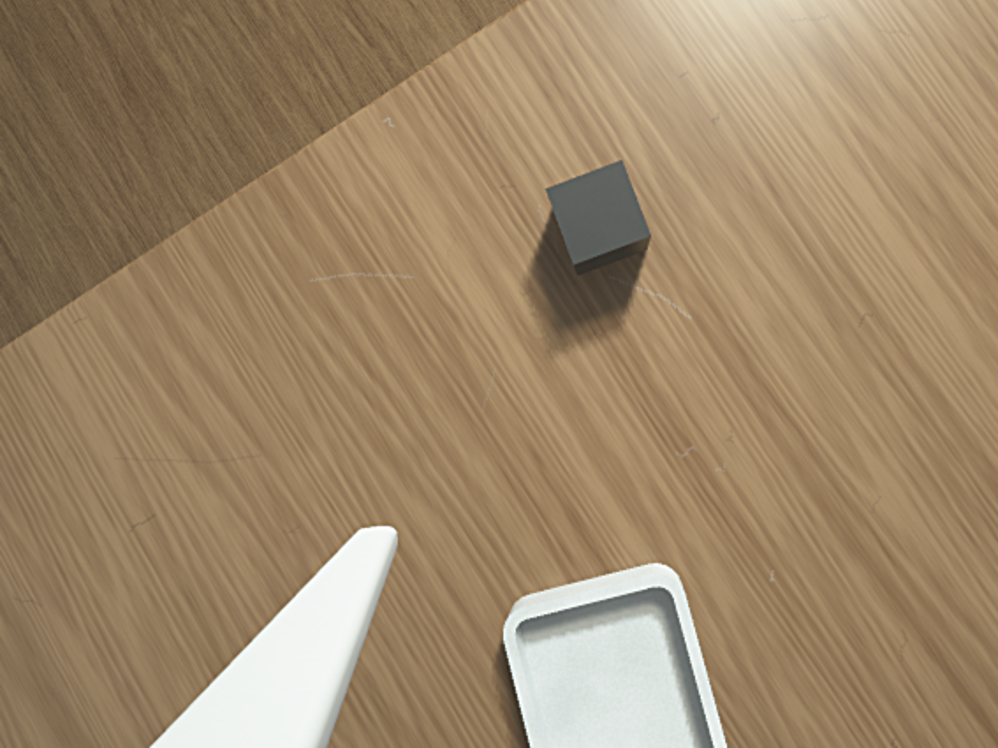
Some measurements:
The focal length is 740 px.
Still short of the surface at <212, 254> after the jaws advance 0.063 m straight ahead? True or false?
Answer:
true
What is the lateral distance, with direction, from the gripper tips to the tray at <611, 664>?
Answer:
0.010 m left.
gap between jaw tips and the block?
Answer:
The block is 0.125 m away.
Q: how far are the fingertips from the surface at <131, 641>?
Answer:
0.225 m away.
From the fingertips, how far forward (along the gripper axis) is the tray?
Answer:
About 0.084 m.
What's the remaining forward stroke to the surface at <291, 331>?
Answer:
Approx. 0.136 m.
